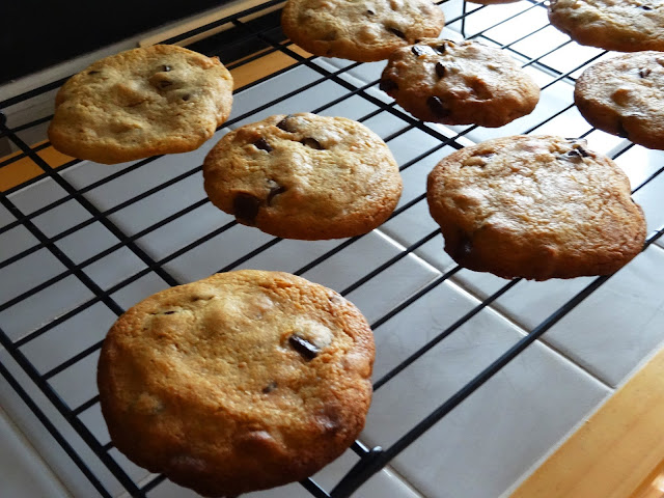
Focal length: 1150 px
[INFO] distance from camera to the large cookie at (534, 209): 43.2cm
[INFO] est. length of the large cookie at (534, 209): 8.3cm
